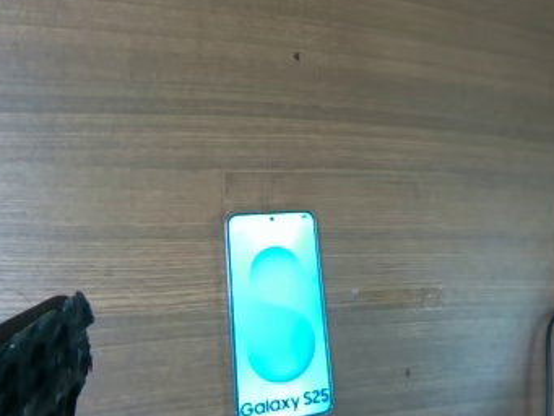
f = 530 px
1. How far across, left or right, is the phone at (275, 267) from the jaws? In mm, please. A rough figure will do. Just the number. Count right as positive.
-46
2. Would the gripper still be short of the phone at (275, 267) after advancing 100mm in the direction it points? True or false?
true
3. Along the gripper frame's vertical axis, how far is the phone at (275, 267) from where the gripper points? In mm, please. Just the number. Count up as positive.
-183
